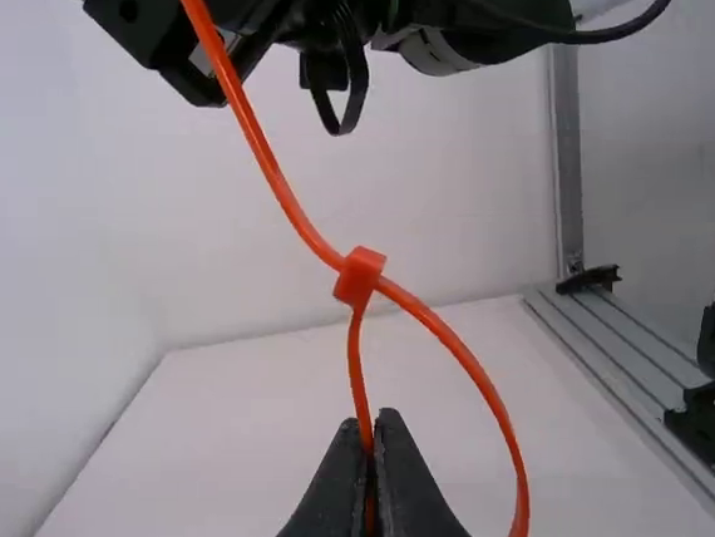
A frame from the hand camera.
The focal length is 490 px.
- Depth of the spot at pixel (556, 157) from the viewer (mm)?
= 827
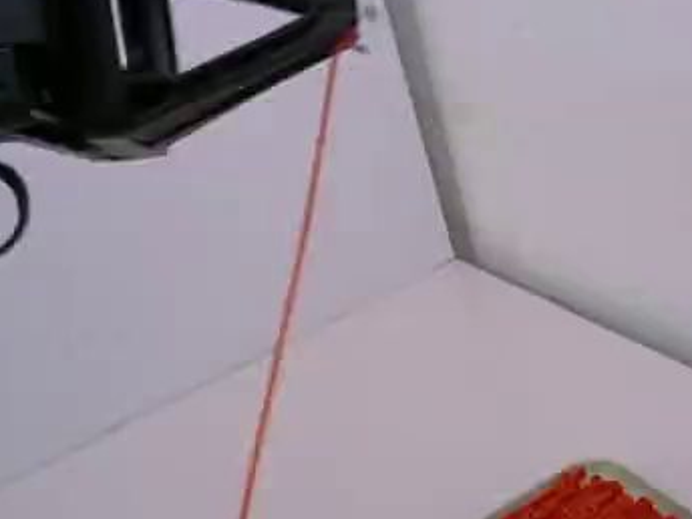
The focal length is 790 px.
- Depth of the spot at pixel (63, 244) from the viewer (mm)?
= 784
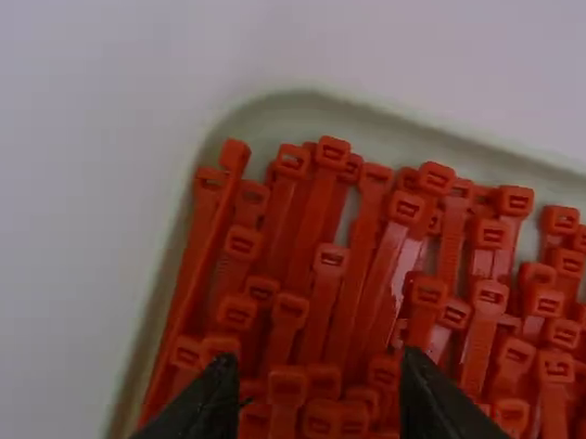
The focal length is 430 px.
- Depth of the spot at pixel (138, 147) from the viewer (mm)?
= 127
